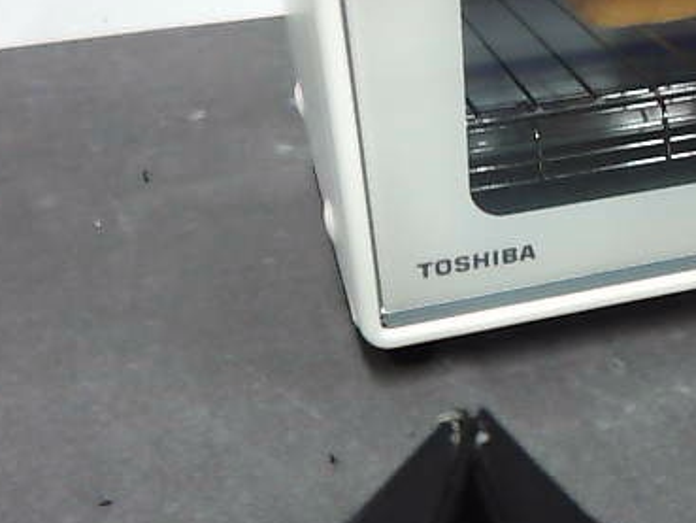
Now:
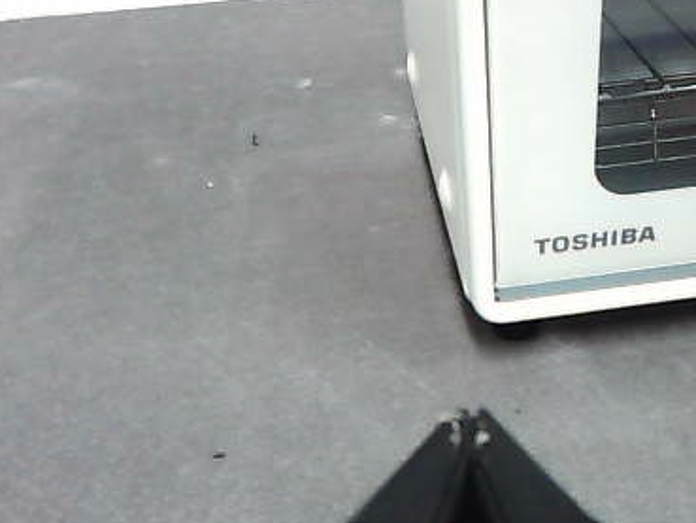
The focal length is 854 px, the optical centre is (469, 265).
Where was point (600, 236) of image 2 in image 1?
[482, 257]
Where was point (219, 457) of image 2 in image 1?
[106, 505]
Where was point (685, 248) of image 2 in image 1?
[567, 263]
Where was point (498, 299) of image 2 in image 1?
[385, 324]
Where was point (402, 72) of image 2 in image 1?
[294, 102]
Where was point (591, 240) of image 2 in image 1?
[473, 262]
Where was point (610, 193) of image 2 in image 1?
[488, 215]
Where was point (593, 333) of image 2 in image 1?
[485, 352]
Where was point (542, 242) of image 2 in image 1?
[425, 266]
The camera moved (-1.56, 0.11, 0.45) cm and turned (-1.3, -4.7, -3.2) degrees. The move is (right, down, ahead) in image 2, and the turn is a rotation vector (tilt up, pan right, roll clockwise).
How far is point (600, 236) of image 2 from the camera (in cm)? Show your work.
Same point in image 1: (482, 257)
Lens distortion: small
Without the rotation = (482, 257) rotated by (1.3, 4.7, 3.2) degrees = (553, 240)
Shift in x = 553 − 600 = -47 px
Pixels from centre = 553 − 469 = 84 px
Depth = (focal length × move right − pixels from centre × move ahead) ÷ shift = (854 × (-1.56) − 84 × 0.45) ÷ (-47) = (-1332.24 − 37.8) ÷ (-47) = -1370.04 ÷ (-47) = 29.1 cm
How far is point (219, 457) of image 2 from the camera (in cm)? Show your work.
Same point in image 1: (106, 505)
Lens distortion: small
Without the rotation = (106, 505) rotated by (1.3, 4.7, 3.2) degrees = (176, 459)
Shift in x = 176 − 219 = -43 px
Pixels from centre = 176 − 469 = -293 px
Depth = (focal length × move right − pixels from centre × move ahead) ÷ shift = (854 × (-1.56) − (-293) × 0.45) ÷ (-43) = (-1332.24 − (-131.85)) ÷ (-43) = -1200.39 ÷ (-43) = 27.9 cm
